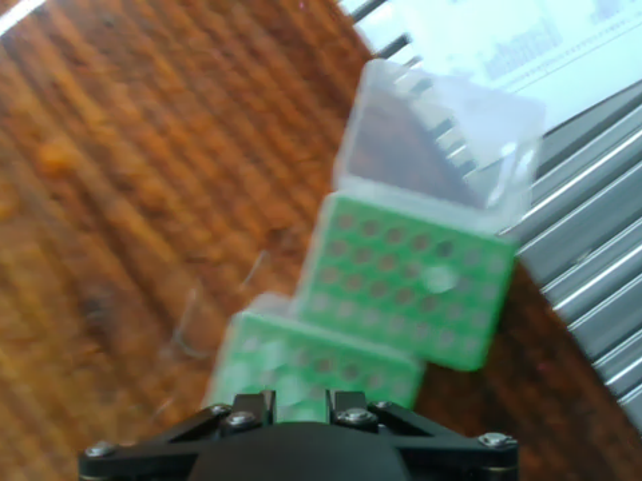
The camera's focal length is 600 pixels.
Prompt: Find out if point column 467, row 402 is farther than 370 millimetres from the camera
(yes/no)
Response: Yes.

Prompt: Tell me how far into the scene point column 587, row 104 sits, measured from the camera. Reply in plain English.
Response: About 472 millimetres from the camera.

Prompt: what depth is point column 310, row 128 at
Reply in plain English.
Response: The depth is 470 millimetres.

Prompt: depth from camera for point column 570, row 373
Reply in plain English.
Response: 480 millimetres or so.

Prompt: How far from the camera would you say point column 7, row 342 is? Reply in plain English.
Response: 472 millimetres or so.

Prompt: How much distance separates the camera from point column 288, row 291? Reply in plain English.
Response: 475 millimetres or so.

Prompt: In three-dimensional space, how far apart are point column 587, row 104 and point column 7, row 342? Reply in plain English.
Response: 488 millimetres or so.

